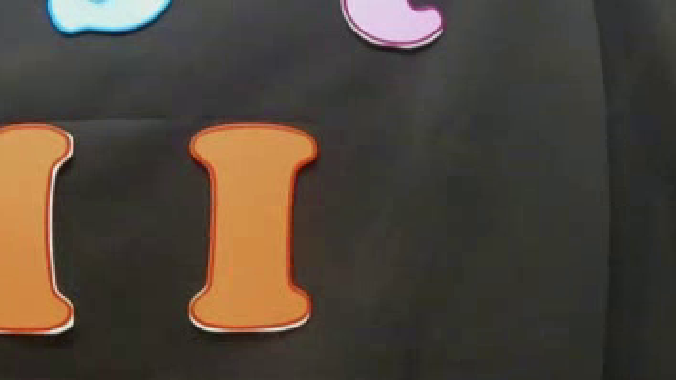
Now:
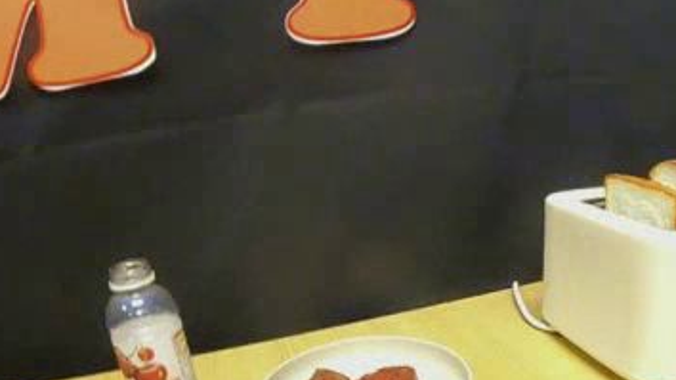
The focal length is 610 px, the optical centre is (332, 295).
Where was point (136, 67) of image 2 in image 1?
[55, 329]
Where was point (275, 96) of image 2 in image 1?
[173, 372]
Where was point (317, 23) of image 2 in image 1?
[218, 312]
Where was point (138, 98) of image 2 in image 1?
[56, 352]
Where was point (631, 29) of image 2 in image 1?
[532, 311]
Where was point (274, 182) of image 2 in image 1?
out of view
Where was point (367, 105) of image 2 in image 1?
out of view
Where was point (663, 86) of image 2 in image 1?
[558, 366]
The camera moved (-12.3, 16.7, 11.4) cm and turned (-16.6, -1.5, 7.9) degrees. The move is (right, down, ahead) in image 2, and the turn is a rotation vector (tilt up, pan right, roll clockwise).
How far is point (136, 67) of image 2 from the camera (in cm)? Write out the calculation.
Same point in image 1: (55, 329)
Lens distortion: too large to triangulate
Estimated depth ≈ 62.6 cm
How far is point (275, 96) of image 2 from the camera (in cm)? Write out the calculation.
Same point in image 1: (173, 372)
Lens distortion: too large to triangulate
Estimated depth ≈ 67.7 cm
